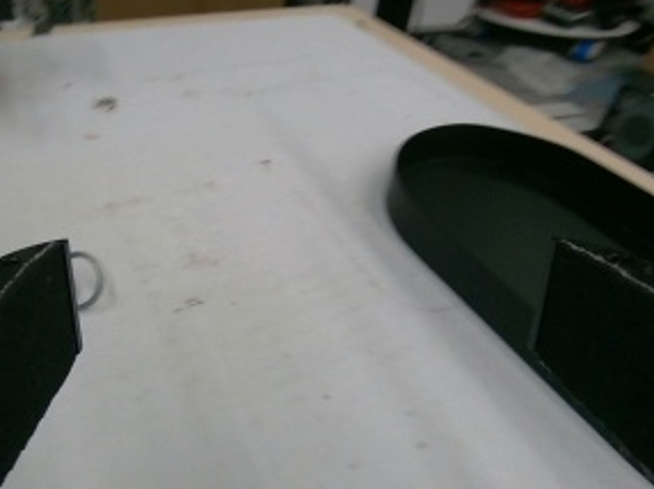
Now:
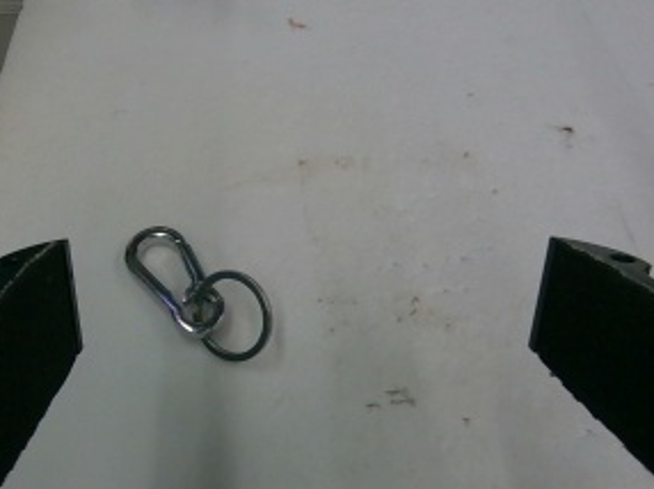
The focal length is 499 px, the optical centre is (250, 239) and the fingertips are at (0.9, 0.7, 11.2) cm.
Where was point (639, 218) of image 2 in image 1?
[310, 194]
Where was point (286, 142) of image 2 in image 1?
[97, 197]
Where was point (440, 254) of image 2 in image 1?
[203, 233]
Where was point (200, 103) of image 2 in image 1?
[32, 187]
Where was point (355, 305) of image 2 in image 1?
[157, 266]
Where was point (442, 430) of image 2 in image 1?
[221, 311]
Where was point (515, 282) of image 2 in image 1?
[249, 236]
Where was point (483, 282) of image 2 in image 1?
[231, 239]
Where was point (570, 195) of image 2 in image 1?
[272, 191]
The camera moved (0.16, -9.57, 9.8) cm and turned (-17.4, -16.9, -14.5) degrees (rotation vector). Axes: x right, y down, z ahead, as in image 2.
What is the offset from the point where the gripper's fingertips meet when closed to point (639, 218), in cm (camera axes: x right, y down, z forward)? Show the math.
In image 1: (310, 194)
Lens distortion: small
With the camera's turn undone = (310, 194) rotated by (17.4, 16.9, 14.5) degrees = (513, 61)
Shift in y = 61 - 218 = -157 px
Pixels from centre = 61 - 239 = -178 px
Depth = (focal length * move down - pixels from centre * move ahead) / shift = (499 * (-9.57) - (-178) * 9.8) / (-157) = (-4775.43 - (-1744.4)) / (-157) = -3031.03 / (-157) = 19.3 cm
Right of the camera ~ 15.2 cm
Down from the camera ~ -0.8 cm
From the fingertips = (right, down, depth) - fingertips = (15.2, -0.8, 19.3) - (0.9, 0.7, 11.2) = (14.3, -1.5, 8.1) cm
Between the fingers? no
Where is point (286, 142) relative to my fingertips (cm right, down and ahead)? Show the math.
In image 1: (97, 197)
Lens distortion: small
With the camera's turn undone = (97, 197) rotated by (17.4, 16.9, 14.5) degrees = (278, 20)
Shift in y = 20 - 142 = -122 px
Pixels from centre = 20 - 239 = -219 px
Depth = (focal length * move down - pixels from centre * move ahead) / shift = (499 * (-9.57) - (-219) * 9.8) / (-122) = (-4775.43 - (-2146.2)) / (-122) = -2629.23 / (-122) = 21.6 cm
Right of the camera = (x - centre x) * depth / focal length = (286 - 250) * 21.6 / 499 = 1.6 cm
Down from the camera = (y - centre y) * depth / focal length = (142 - 239) * 21.6 / 499 = -4.2 cm
From the fingertips = (right, down, depth) - fingertips = (1.6, -4.2, 21.6) - (0.9, 0.7, 11.2) = (0.7, -4.9, 10.4) cm
Between the fingers? no
